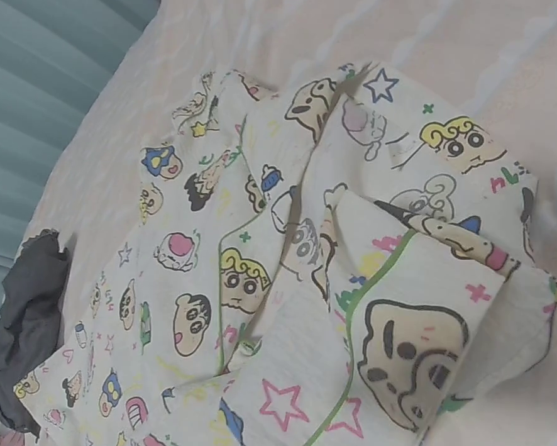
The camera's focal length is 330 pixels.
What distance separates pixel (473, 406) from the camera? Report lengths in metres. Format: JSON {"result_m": 0.108}
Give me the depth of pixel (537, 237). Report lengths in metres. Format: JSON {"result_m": 0.124}
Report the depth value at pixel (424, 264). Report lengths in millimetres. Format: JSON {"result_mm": 112}
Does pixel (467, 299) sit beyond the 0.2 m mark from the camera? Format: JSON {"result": false}
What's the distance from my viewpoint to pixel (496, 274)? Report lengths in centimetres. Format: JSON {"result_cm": 9.6}
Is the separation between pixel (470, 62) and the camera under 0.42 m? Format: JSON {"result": true}
